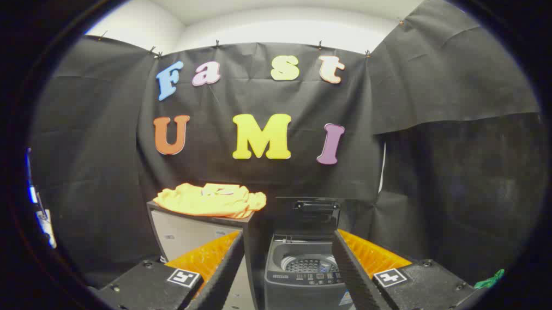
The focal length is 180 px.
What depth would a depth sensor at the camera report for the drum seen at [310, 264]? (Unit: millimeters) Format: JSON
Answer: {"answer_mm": 679}
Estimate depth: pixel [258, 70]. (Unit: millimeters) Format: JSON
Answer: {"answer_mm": 1052}
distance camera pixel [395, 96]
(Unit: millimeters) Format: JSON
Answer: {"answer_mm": 708}
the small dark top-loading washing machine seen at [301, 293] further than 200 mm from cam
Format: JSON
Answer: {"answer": true}
